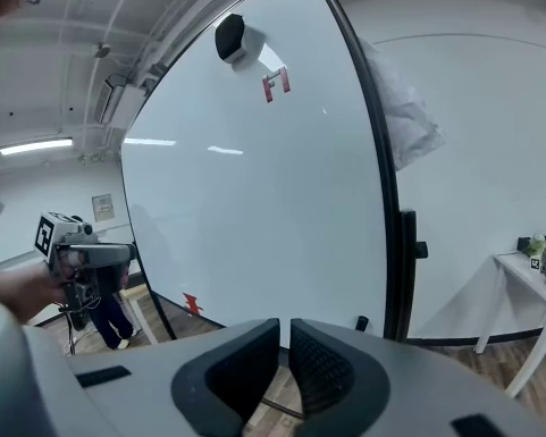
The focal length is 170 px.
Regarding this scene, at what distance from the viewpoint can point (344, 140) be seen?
228 mm

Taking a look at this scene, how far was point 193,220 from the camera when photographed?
0.46 meters

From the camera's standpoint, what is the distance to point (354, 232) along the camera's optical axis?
23.9 centimetres

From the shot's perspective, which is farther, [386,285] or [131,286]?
[131,286]

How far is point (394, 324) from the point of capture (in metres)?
0.21

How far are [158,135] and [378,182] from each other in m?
0.67

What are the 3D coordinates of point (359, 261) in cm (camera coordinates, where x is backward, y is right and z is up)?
(-24.0, 13.3, -6.5)

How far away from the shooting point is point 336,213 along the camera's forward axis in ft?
0.82

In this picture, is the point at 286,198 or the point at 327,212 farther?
the point at 286,198

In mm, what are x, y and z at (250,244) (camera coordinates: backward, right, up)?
(-357, -48, -55)

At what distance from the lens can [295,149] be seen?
0.888ft

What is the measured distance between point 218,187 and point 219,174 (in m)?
0.03

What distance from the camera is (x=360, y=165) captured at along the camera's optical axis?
22.2 cm

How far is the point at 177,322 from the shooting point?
1.85m

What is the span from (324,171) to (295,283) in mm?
206

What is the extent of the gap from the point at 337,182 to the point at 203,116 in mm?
352

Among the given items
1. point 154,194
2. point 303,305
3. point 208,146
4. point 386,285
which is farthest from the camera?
point 154,194

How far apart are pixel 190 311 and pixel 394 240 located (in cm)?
75.2

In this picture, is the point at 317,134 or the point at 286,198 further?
the point at 286,198

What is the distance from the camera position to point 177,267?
23.08 inches

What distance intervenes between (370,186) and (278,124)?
18.1cm

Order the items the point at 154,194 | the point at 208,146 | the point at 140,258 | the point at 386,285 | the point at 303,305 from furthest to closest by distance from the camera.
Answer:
1. the point at 140,258
2. the point at 154,194
3. the point at 208,146
4. the point at 303,305
5. the point at 386,285

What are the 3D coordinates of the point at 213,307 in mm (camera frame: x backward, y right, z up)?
(-494, -194, -281)
